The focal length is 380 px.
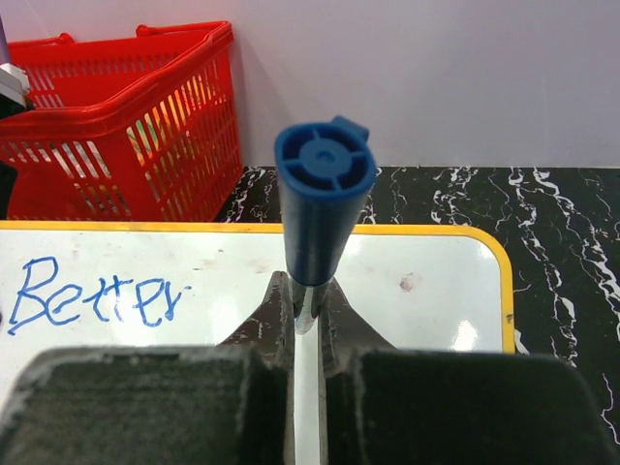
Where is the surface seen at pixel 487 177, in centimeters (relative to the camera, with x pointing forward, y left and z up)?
(58.6, -27.0, 9.1)

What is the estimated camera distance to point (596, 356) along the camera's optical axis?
34.7cm

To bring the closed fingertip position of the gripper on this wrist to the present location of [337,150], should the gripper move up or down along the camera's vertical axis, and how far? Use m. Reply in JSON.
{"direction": "up", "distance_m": 0.031}

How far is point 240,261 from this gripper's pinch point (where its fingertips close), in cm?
7.9

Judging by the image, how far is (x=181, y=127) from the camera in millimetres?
448

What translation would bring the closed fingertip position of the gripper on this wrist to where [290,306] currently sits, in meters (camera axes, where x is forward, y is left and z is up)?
(-0.038, 0.005, -0.001)

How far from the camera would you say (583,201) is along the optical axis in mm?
515

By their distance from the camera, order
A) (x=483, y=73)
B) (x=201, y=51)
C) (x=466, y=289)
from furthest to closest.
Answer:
(x=483, y=73) > (x=201, y=51) > (x=466, y=289)

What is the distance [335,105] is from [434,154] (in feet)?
0.586

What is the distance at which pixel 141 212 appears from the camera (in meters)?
0.410

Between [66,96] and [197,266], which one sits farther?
[66,96]

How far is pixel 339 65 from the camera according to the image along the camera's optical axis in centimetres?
55.4

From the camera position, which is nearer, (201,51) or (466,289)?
(466,289)

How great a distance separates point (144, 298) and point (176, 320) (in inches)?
0.95

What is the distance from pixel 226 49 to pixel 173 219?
0.845 ft

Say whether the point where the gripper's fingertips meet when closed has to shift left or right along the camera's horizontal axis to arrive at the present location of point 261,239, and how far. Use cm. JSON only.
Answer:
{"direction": "left", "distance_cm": 2.8}

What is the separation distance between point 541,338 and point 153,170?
43.1 cm

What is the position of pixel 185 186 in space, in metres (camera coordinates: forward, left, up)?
(0.479, 0.162, 0.063)

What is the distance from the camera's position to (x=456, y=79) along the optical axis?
53.4 centimetres

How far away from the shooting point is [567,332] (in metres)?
0.369

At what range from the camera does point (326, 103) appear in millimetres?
596

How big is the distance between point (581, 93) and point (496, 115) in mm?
107

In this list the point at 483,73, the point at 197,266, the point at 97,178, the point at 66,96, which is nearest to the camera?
the point at 197,266

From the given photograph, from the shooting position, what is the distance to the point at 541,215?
1.654 ft

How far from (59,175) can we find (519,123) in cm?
60.0

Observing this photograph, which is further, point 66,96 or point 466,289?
point 66,96

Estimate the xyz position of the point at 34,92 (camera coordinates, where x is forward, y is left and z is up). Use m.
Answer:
(0.657, 0.490, 0.253)
